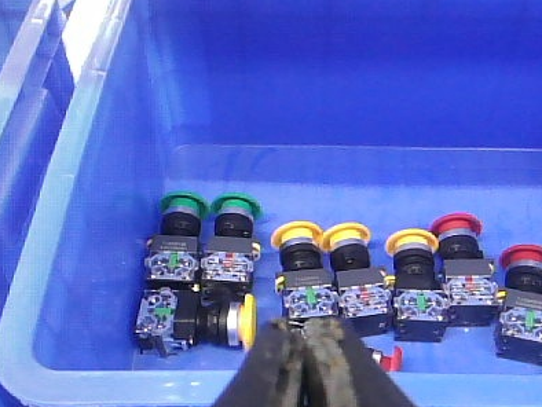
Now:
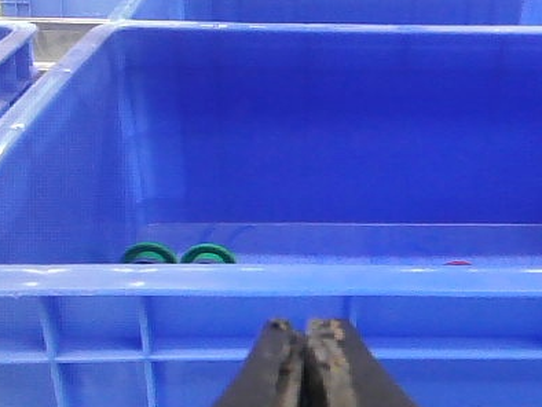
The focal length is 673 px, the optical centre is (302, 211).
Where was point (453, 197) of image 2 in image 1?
[465, 126]
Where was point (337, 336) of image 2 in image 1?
on the gripper
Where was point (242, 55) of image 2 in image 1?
[265, 3]
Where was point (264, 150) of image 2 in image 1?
[286, 85]
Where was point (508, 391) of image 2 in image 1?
out of view
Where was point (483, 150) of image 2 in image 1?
[498, 87]
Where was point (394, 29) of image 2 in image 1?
out of view
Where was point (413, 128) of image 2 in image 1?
[431, 68]
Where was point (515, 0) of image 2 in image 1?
out of view
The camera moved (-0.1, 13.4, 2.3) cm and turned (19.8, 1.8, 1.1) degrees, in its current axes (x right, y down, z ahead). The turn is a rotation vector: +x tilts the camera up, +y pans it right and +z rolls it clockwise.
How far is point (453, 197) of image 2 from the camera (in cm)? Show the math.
Match in image 1: (465, 126)
Lens distortion: small
Without the rotation = (465, 126) rotated by (-19.8, -1.8, -1.1) degrees = (446, 358)
Parallax in y = 358 − 197 = 161 px
Pixels from centre = 358 − 211 = 147 px
Depth = (focal length × move down − pixels from centre × move ahead) ÷ parallax = (673 × 13.4 − 147 × 2.3) ÷ 161 = (9018.2 − 338.1) ÷ 161 = 8680.1 ÷ 161 = 53.9 cm
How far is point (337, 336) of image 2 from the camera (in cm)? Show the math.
Match in image 1: it moves with the camera, so can't triangulate
Depth ≈ 11.1 cm
